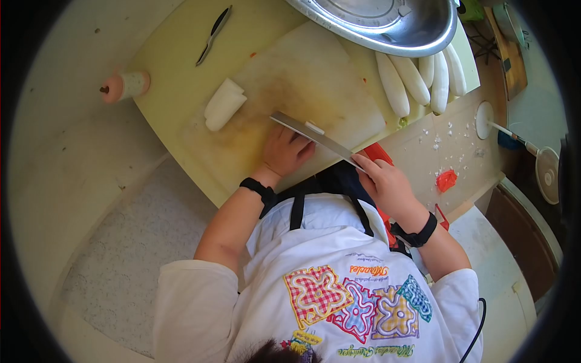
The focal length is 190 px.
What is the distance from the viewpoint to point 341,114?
387 mm

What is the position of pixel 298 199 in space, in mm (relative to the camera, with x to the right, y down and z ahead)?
(21, 40, 421)

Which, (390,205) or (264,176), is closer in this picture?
(390,205)

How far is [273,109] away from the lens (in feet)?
1.255

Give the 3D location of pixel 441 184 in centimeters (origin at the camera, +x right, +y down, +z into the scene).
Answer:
(152.8, 2.8, 140.7)

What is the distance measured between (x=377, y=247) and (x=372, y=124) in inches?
11.09

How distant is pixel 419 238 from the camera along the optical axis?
266 millimetres

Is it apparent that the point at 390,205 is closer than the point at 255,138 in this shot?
Yes

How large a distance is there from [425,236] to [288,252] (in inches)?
9.68

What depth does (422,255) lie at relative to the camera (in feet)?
0.867

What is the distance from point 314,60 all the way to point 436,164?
167.6cm

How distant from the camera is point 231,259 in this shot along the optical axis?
0.926 ft

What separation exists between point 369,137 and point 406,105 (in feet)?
0.417

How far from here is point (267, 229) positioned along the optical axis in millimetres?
416

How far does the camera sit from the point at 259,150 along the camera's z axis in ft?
1.401

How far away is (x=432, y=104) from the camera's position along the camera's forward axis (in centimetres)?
34.9

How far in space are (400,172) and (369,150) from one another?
0.653m

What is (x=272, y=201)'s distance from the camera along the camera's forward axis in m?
0.440

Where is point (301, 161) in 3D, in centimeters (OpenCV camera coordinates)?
(2.4, -4.5, 39.8)

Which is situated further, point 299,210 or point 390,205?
point 299,210

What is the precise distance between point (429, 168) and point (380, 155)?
0.939 m
